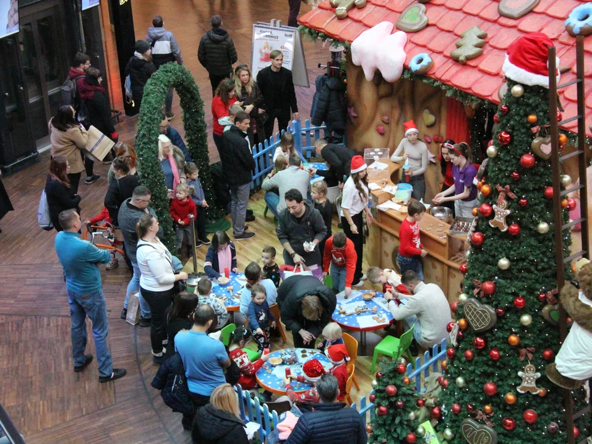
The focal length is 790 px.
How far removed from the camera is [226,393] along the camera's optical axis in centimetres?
607

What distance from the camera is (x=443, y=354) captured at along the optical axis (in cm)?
757

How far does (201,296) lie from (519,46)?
4306 mm

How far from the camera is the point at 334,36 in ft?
36.6

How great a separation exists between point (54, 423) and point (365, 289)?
3803 mm

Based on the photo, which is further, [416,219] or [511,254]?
[416,219]

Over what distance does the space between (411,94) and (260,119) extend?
7.79ft

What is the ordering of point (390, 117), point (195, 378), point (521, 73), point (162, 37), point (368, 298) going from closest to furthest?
1. point (521, 73)
2. point (195, 378)
3. point (368, 298)
4. point (390, 117)
5. point (162, 37)

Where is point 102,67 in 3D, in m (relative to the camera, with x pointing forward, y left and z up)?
(14.37, 3.52, 2.81)

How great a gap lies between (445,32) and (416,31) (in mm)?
430

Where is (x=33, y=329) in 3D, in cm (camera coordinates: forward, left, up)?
(898, 299, -123)

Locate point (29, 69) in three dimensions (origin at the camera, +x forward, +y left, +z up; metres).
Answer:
(13.09, 4.43, 2.53)

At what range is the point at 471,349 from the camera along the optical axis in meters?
5.60

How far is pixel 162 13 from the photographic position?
21.0m

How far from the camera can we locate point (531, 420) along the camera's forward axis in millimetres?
5390

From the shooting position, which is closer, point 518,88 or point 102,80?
point 518,88

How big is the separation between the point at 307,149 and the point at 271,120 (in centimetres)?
79

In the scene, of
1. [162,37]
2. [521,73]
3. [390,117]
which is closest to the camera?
[521,73]

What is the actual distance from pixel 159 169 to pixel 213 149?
13.1ft

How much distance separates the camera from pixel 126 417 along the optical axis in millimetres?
7665

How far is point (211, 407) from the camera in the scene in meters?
6.08

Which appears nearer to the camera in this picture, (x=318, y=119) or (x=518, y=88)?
(x=518, y=88)

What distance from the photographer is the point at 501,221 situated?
525 centimetres
